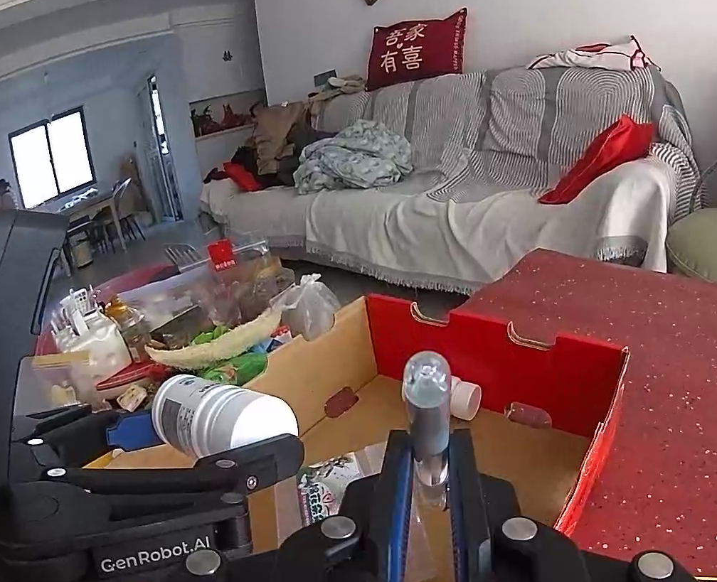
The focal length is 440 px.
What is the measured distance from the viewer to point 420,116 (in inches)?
82.10

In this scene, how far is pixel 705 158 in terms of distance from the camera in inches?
53.33

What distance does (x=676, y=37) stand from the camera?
4.129 ft

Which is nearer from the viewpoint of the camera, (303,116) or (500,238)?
(500,238)

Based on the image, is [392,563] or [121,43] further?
[121,43]

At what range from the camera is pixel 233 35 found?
13.502 feet

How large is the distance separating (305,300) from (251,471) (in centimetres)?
69.6

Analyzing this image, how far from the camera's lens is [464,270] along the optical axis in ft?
4.573

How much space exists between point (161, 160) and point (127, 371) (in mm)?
4658

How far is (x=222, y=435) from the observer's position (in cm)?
16.2

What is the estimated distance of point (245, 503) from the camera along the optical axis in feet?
0.378

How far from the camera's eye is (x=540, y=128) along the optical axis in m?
1.617

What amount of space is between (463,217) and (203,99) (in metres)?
3.951

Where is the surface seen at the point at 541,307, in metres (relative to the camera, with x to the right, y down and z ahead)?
(0.229, 0.018, 0.517)

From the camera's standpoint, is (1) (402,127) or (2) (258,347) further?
(1) (402,127)

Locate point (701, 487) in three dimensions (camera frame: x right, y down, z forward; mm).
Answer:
(244, 140, 221)

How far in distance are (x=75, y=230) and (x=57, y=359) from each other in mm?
4755

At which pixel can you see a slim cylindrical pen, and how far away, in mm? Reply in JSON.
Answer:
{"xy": [428, 413], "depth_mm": 96}
